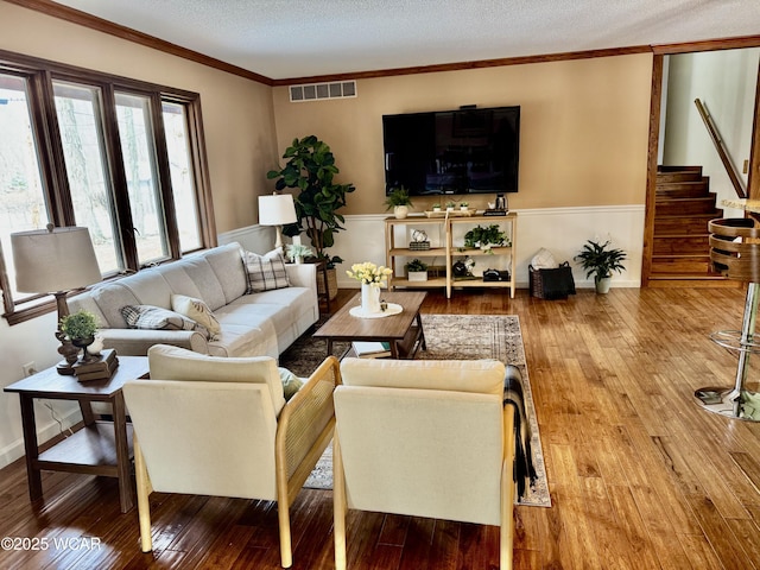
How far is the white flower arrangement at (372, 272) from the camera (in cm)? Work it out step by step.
Edges: (346, 270), (388, 282)
Physical span ~ 30.3 cm
Apparent span = sqrt((388 - 346)**2 + (282 - 270)**2) = 44 px
Focal length ~ 520 px
Distance = focal length * physical span / apparent span = 520 * 30.3 / 44 = 358.1 cm
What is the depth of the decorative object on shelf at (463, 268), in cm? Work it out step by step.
Edges: (452, 266), (475, 266)
Physical span ~ 26.0 cm
Apparent span = 475 - 452 = 23 px
Distance = focal length * physical span / apparent span = 520 * 26.0 / 23 = 587.8 cm
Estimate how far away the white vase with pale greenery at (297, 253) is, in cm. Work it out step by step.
Edges: (285, 254), (313, 254)
Physical span ~ 28.0 cm
Apparent span = 313 - 285 = 28 px
Distance = focal length * physical span / apparent span = 520 * 28.0 / 28 = 520.0 cm
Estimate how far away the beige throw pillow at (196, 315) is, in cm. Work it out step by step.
Edges: (171, 295), (221, 331)
Physical span ~ 39.6 cm
Apparent span = sqrt((221 - 171)**2 + (331 - 295)**2) = 62 px
Distance = focal length * physical span / apparent span = 520 * 39.6 / 62 = 332.1 cm
